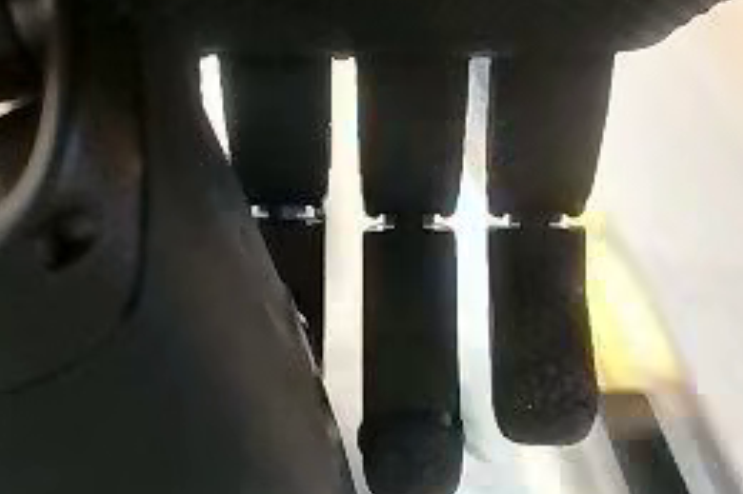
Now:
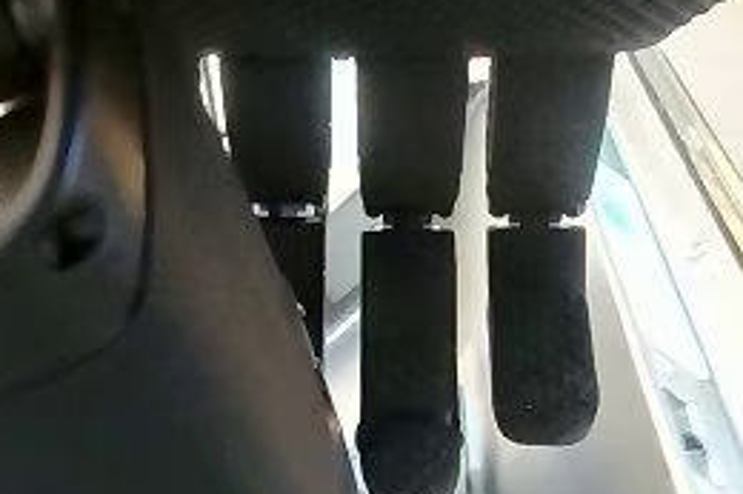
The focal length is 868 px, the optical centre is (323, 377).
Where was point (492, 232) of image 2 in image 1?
on the gripper
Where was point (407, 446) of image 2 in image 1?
on the gripper
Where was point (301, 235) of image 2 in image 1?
on the gripper
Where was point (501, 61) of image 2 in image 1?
on the gripper
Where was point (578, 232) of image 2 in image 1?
on the gripper
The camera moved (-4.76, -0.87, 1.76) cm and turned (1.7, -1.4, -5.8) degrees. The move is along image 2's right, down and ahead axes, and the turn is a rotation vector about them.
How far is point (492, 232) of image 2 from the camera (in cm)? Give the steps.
In image 1: it moves with the camera, so can't triangulate
Estimated depth ≈ 13.3 cm
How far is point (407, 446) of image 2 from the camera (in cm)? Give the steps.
In image 1: it moves with the camera, so can't triangulate
Estimated depth ≈ 12.8 cm
